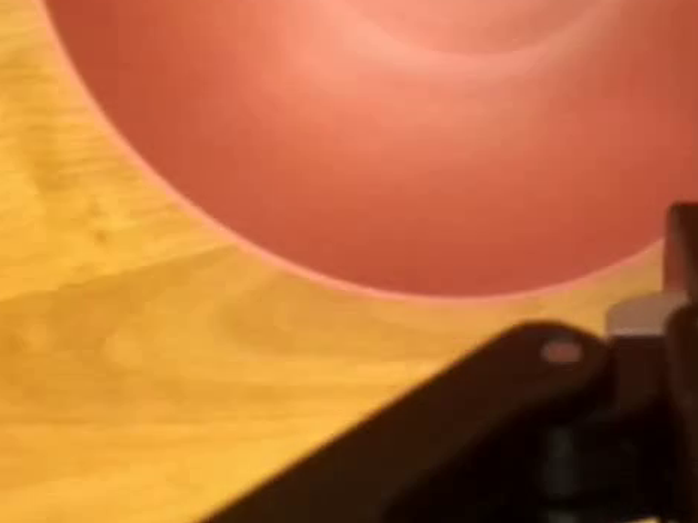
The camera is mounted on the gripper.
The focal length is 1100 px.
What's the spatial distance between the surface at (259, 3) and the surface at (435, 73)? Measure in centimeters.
5.2
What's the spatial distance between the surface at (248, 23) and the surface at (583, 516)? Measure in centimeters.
20.5
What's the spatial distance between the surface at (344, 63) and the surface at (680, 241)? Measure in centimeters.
17.5
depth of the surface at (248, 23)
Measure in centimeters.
29.8
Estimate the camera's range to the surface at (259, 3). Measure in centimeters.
30.0
